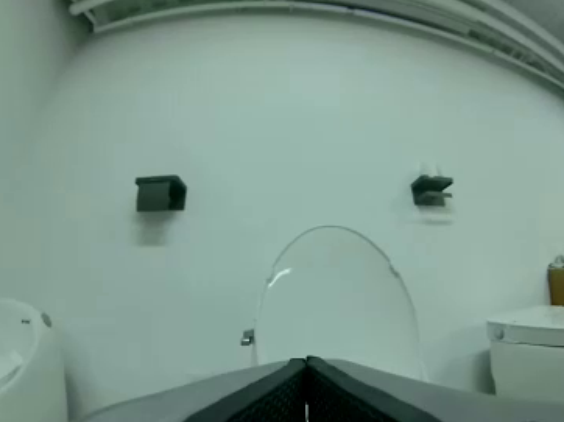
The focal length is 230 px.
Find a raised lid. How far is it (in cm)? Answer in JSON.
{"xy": [335, 298], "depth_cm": 51.6}
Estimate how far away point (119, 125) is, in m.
0.950
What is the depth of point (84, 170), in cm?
87.8
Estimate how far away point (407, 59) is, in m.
1.226
